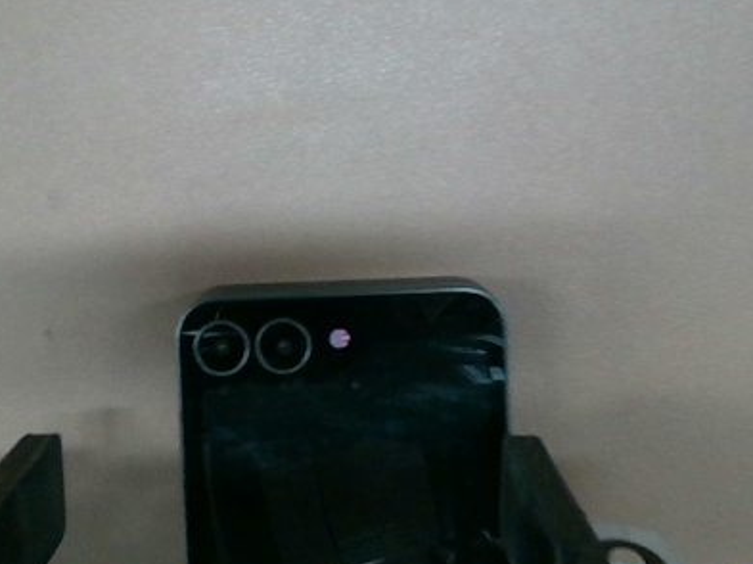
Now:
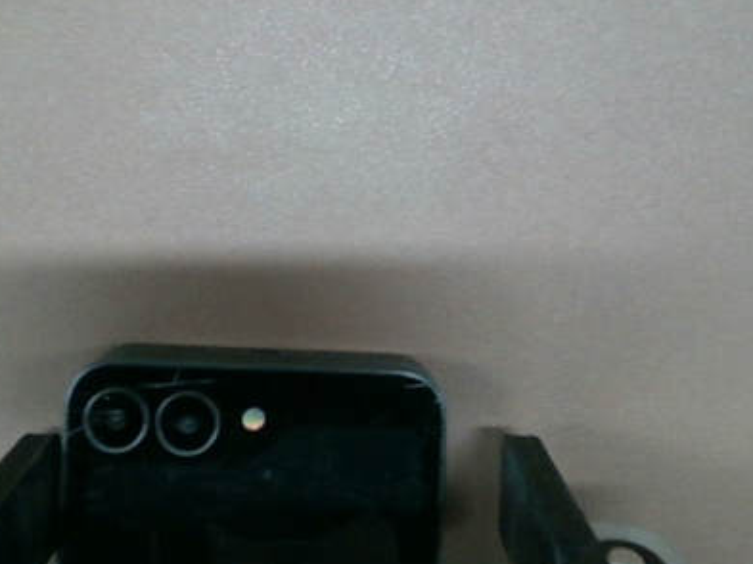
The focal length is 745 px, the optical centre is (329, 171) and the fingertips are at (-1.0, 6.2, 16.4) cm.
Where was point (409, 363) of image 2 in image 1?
[469, 283]
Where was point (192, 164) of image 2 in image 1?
[255, 122]
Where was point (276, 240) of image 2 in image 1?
[337, 184]
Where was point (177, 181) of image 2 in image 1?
[243, 139]
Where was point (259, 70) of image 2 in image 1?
[305, 32]
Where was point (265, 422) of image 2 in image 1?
[350, 340]
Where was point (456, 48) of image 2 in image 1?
out of view
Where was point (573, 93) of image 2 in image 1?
[588, 24]
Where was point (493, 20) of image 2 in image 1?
out of view
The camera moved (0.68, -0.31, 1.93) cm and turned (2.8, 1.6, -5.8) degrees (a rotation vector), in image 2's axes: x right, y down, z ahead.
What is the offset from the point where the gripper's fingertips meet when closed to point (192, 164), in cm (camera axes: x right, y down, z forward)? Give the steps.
Match in image 1: (255, 122)
Lens distortion: small
With the camera's turn undone = (255, 122) rotated by (-2.8, -1.6, 5.8) degrees = (238, 150)
Disparity in x = 238 − 192 = 46 px
Pixels from centre = 238 − 329 = -91 px
Depth = (focal length × move right − pixels from centre × move ahead) / disparity = (745 × 0.68 − (-91) × 1.93) / 46 = (506.6 − (-175.63)) / 46 = 682.23 / 46 = 14.8 cm
Right of the camera = (x − centre x) × depth / focal length = (192 − 329) × 14.8 / 745 = -2.7 cm
Down from the camera = (y − centre y) × depth / focal length = (164 − 171) × 14.8 / 745 = -0.1 cm
From the fingertips = (right, down, depth) − fingertips = (-2.7, -0.1, 14.8) − (-1.0, 6.2, 16.4) = (-1.7, -6.3, -1.6) cm
Between the fingers? no
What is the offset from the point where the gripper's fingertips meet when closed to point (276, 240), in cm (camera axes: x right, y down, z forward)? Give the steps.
Match in image 1: (337, 184)
Lens distortion: small
With the camera's turn undone = (337, 184) rotated by (-2.8, -1.6, 5.8) degrees = (313, 220)
Disparity in x = 313 − 276 = 37 px
Pixels from centre = 313 − 329 = -16 px
Depth = (focal length × move right − pixels from centre × move ahead) / disparity = (745 × 0.68 − (-16) × 1.93) / 37 = (506.6 − (-30.88)) / 37 = 537.48 / 37 = 14.5 cm
Right of the camera = (x − centre x) × depth / focal length = (276 − 329) × 14.5 / 745 = -1.0 cm
Down from the camera = (y − centre y) × depth / focal length = (240 − 171) × 14.5 / 745 = 1.3 cm
From the fingertips = (right, down, depth) − fingertips = (-1.0, 1.3, 14.5) − (-1.0, 6.2, 16.4) = (0.0, -4.9, -1.9) cm
Between the fingers? no
